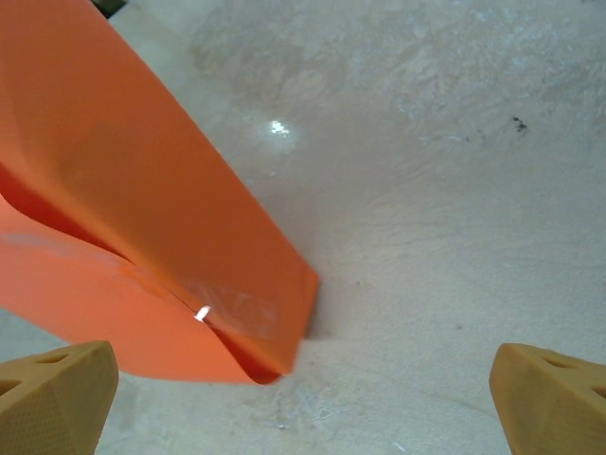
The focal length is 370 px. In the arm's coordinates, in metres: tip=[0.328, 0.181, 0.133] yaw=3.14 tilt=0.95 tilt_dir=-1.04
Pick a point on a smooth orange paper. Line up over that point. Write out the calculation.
Smooth orange paper: at (106, 161)
Where the gripper would land: (443, 352)
Error right in the picture ≈ -0.062 m
Error up in the picture ≈ 0.062 m
Picture right, in the arm's axes = (cos(yaw), sin(yaw)) = (cos(3.14), sin(3.14)) = (-1.000, 0.002)
Picture up, in the arm's axes = (-sin(yaw), cos(yaw)) = (-0.002, -1.000)
Move = error right × picture right + error up × picture up = -0.062 × (-1.000, 0.002) + 0.062 × (-0.002, -1.000) = (0.062, -0.062) m
Goal = tip + move = (0.328, 0.181) + (0.062, -0.062) = (0.390, 0.119) m
Distance to move = √(0.062² + (-0.062)²) = 0.088 m
Lined up before moving (within 0.02 m)? 0.088 ≥ 0.02, so no
